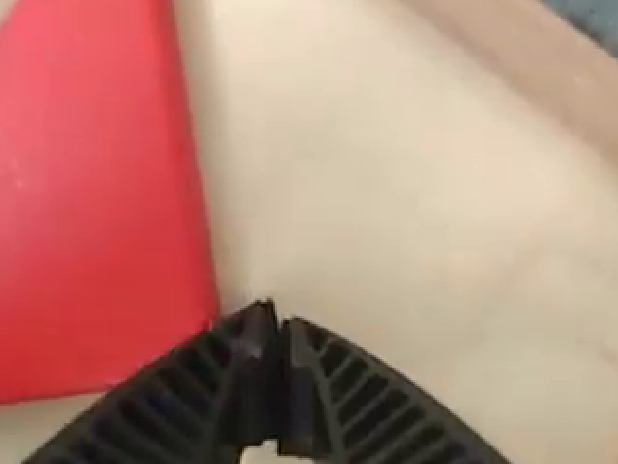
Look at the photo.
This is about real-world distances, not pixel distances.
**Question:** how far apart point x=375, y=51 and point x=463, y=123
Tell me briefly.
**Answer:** 1.6 cm

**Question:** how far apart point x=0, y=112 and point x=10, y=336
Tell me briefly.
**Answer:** 3.1 cm

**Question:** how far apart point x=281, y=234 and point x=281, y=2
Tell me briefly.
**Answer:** 3.3 cm

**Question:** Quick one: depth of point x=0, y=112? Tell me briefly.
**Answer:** About 12.2 cm from the camera.

